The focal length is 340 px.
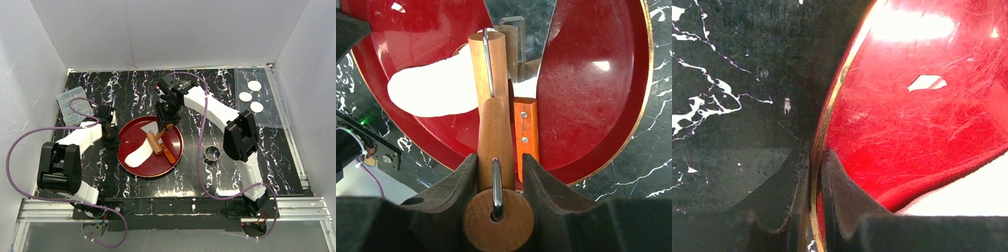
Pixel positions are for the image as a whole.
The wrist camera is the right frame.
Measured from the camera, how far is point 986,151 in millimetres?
168

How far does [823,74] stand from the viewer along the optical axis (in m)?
0.135

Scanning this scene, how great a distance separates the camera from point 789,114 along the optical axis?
144 millimetres

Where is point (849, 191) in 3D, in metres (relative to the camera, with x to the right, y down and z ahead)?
(0.003, 0.018, 0.095)

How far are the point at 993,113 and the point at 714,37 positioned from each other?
0.122 metres

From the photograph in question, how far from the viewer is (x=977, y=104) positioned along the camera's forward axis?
0.150 meters

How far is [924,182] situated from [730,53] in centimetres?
11.2

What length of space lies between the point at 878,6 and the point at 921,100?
51 millimetres

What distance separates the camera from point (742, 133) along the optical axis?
0.146m

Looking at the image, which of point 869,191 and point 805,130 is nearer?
point 805,130

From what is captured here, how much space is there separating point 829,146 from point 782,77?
0.037 metres

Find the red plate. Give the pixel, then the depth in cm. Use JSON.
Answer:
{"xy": [1003, 40], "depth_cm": 13.3}

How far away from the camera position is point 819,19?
0.121 m

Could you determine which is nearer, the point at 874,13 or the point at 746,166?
the point at 874,13

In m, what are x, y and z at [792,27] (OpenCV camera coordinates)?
(-0.017, -0.036, 0.122)

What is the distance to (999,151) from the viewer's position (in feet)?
0.554

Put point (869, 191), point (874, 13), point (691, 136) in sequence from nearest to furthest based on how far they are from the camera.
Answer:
point (874, 13), point (691, 136), point (869, 191)

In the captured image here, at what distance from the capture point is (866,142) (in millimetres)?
152
